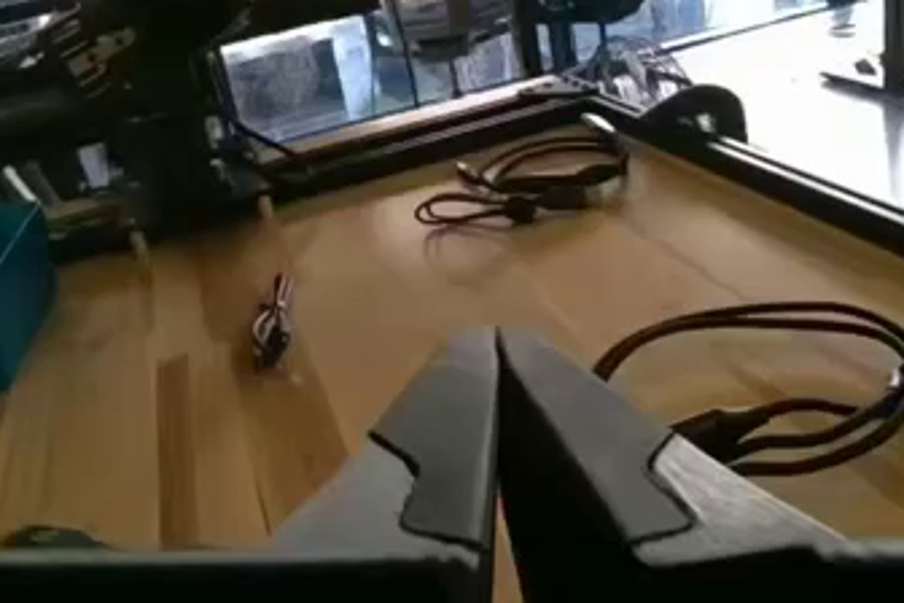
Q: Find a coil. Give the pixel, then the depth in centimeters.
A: <781, 383>, 39.9 centimetres
